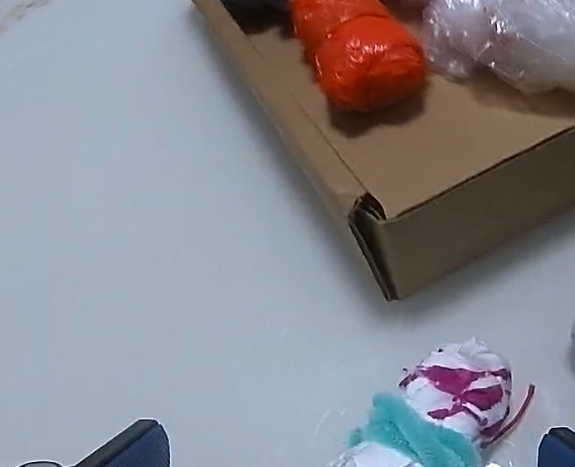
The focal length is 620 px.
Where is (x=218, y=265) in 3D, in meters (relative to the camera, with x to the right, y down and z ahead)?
(-0.024, 0.011, 0.220)

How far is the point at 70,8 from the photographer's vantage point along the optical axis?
1.234 feet

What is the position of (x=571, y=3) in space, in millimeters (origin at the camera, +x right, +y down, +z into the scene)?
(94, -81, 187)

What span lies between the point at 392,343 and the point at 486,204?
5.1 centimetres

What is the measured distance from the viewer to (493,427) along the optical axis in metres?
0.14

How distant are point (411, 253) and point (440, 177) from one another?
1.96 inches

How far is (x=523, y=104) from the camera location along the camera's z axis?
0.708 ft

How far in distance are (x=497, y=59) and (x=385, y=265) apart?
91 millimetres

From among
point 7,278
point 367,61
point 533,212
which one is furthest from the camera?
point 7,278

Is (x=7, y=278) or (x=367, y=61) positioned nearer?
(x=367, y=61)

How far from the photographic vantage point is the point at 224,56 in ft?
0.95

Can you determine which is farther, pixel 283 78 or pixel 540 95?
pixel 283 78

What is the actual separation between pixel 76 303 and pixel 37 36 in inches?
8.79

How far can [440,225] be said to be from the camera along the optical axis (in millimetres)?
164

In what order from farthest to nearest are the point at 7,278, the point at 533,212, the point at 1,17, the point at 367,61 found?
the point at 1,17, the point at 7,278, the point at 367,61, the point at 533,212

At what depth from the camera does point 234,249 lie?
22.2cm

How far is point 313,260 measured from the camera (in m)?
0.21

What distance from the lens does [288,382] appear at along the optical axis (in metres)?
0.19

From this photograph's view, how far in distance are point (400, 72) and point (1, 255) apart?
18.7 centimetres

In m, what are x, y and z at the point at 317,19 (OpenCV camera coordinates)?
(0.010, -0.082, 0.228)

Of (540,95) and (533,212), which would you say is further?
(540,95)

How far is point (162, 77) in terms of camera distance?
29.5 cm

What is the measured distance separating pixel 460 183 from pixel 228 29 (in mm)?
106
